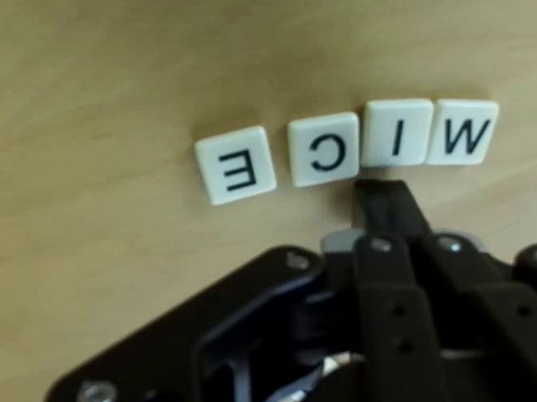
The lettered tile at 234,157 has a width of 1.8cm.
